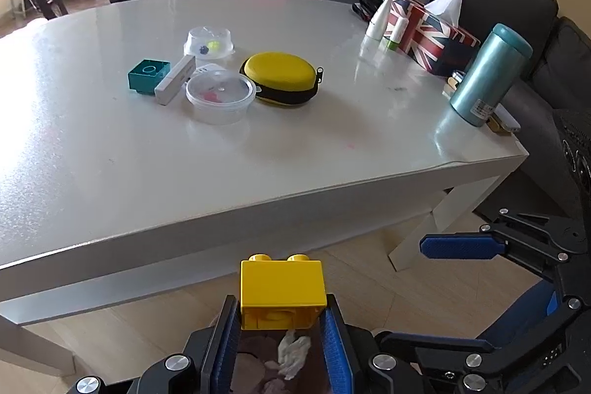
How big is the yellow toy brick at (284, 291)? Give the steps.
Physical span ≈ 3.2 cm
Edges: (240, 291), (325, 291)
Span in pixels = 325 - 240 = 85 px
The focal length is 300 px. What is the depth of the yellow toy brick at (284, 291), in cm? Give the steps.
Depth = focal length × physical span / span in pixels = 300 × 3.2 / 85 = 11.3 cm
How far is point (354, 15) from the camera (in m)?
0.529
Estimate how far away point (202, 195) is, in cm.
20.3
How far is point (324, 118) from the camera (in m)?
0.278
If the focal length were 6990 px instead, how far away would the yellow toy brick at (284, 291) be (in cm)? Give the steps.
Depth = focal length × physical span / span in pixels = 6990 × 3.2 / 85 = 263.2 cm
